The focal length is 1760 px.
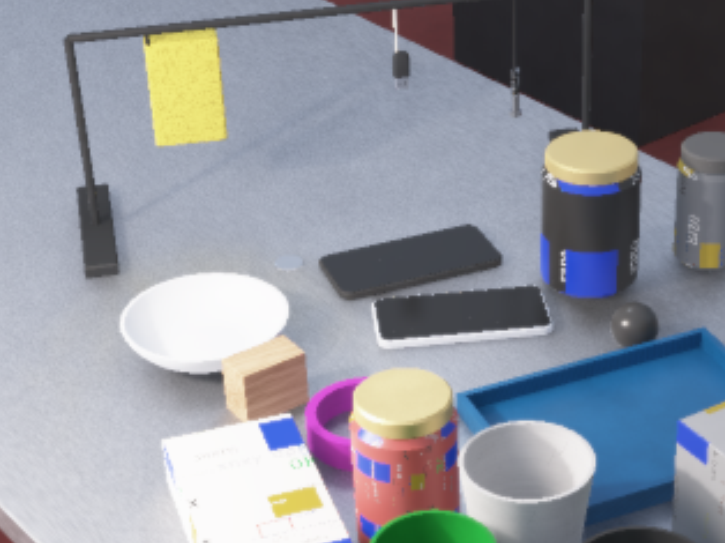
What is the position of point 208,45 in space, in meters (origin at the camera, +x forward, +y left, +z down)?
(1.575, 0.134, -0.198)

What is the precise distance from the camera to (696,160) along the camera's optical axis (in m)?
1.490

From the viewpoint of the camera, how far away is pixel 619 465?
1.297 m

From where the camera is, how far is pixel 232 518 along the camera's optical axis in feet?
3.964

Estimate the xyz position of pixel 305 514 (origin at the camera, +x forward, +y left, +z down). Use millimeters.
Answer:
(1208, 39, 166)

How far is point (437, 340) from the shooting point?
1455 millimetres

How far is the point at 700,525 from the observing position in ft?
3.904

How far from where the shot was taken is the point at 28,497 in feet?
4.290

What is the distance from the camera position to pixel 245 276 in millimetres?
1507

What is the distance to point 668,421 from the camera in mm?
1342

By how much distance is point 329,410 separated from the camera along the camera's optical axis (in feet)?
4.493
